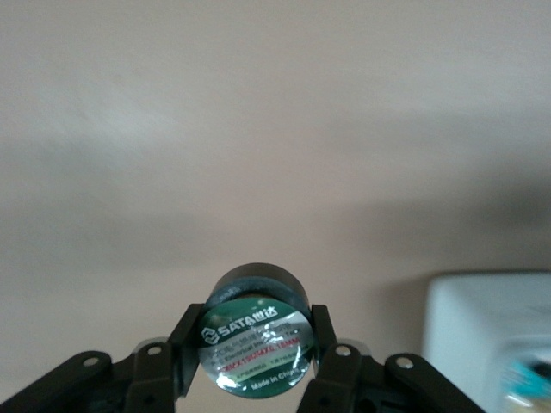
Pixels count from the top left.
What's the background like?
plain, pale greyish surface
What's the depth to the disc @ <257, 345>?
13.3 cm.
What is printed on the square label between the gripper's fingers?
The label between the fingers is round, not square, and has white lettering on green along with some red text.
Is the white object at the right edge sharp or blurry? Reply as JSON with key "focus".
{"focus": "blurry"}
